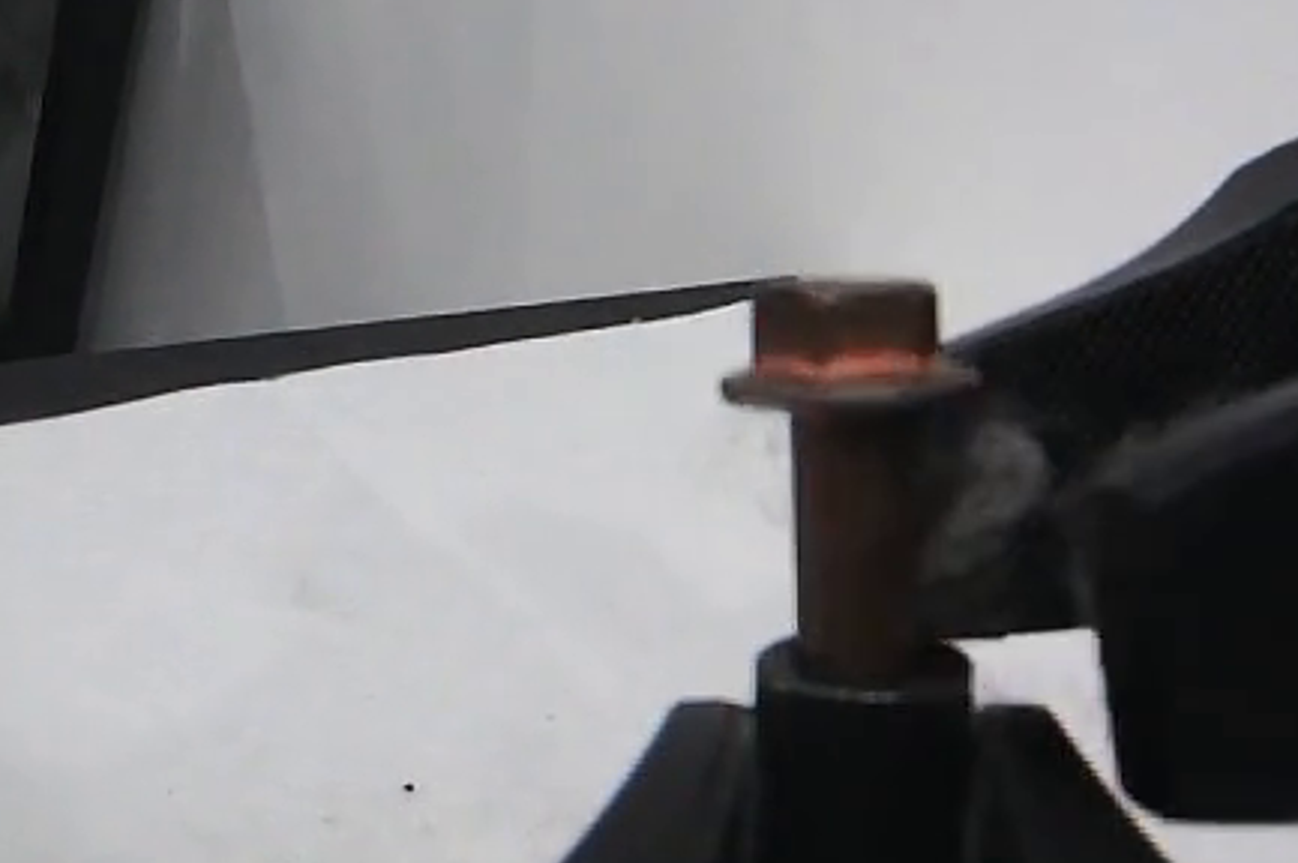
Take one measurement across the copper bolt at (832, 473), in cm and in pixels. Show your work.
Physical size ≈ 2.8 cm
Edges: (799, 648), (870, 280)
Size in the image = √((870 − 799)² + (648 − 280)²) = 375 px
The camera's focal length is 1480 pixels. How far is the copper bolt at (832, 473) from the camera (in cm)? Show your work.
Distance from the camera = focal length × physical size ÷ size in the image = 1480 × 2.8 ÷ 375 = 11.1 cm
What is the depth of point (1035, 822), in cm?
9.5
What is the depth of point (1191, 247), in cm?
14.7
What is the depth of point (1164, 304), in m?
0.140
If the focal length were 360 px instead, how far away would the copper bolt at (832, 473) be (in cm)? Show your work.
Distance from the camera = focal length × physical size ÷ size in the image = 360 × 2.8 ÷ 375 = 2.7 cm
